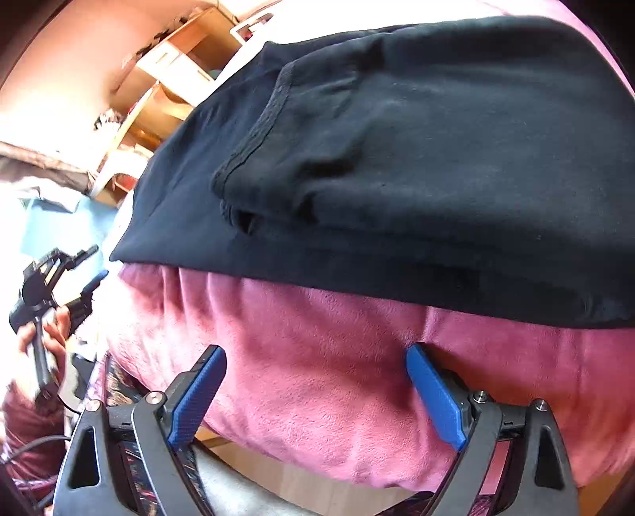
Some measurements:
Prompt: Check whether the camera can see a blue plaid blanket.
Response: No.

Prompt: Is the point at column 362, row 362 or the point at column 448, row 418 the nearer one? Use a full sentence.
Response: When the point at column 362, row 362 and the point at column 448, row 418 are compared by distance to the camera, the closer is the point at column 448, row 418.

Prompt: In terms of depth, which comes first from the camera: the point at column 197, row 401 or the point at column 352, row 369? Use a full sentence.
Response: Measured from the camera, the closer of the point at column 197, row 401 and the point at column 352, row 369 is the point at column 197, row 401.

